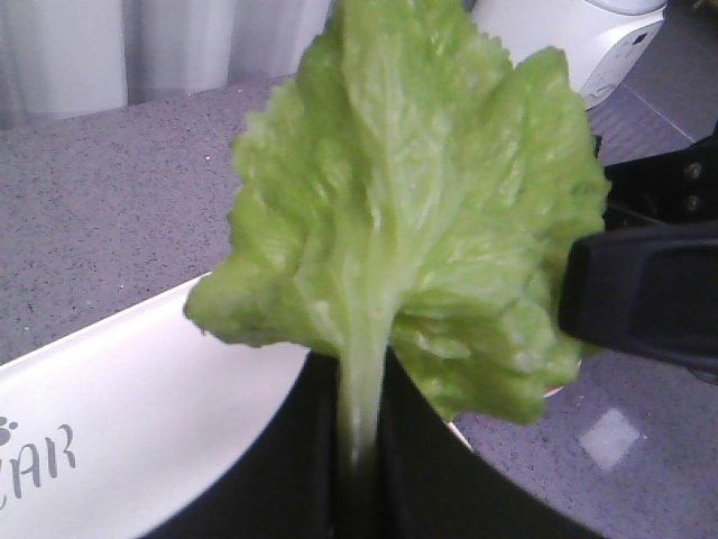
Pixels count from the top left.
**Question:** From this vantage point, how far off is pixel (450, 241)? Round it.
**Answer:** 11cm

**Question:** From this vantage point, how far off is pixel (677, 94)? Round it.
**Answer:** 91cm

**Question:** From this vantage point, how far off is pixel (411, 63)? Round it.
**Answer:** 11cm

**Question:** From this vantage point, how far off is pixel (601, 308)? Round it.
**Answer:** 12cm

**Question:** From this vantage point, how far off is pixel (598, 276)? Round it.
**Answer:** 12cm

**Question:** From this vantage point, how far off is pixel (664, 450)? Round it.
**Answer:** 48cm

